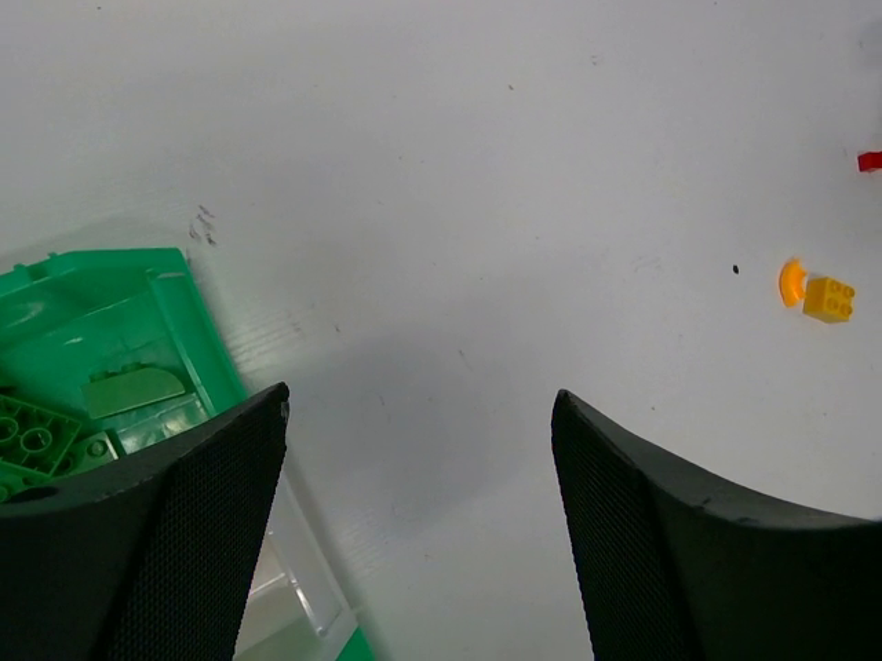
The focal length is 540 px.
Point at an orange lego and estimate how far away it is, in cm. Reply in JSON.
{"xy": [828, 303], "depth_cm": 46.1}
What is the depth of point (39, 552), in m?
0.06
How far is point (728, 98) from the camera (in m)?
0.47
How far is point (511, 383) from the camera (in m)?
0.39
